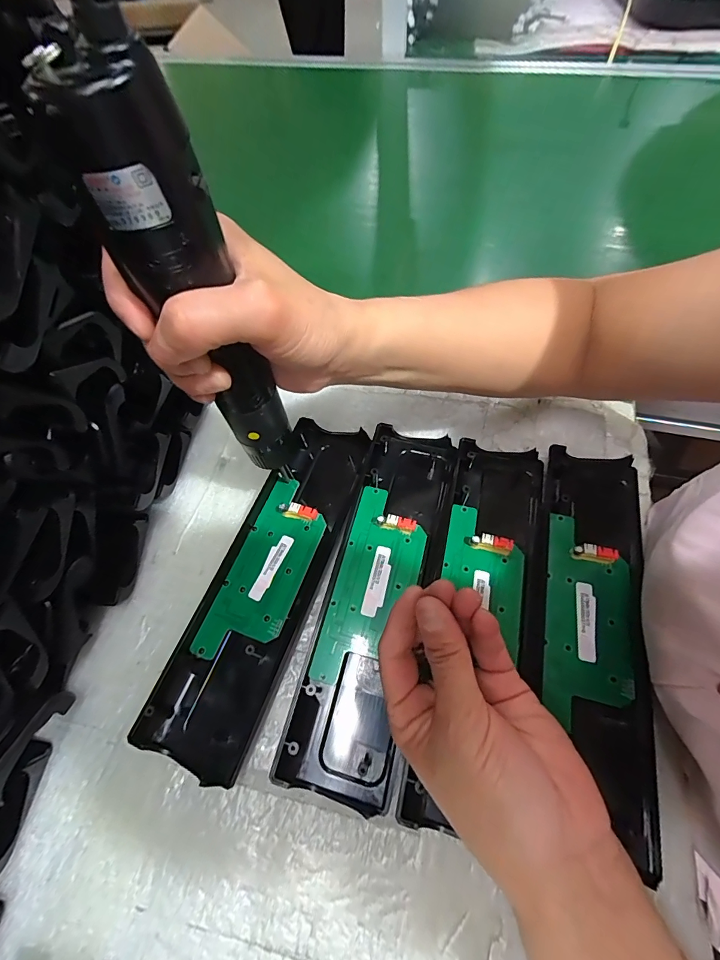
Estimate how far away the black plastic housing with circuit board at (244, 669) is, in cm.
29.0
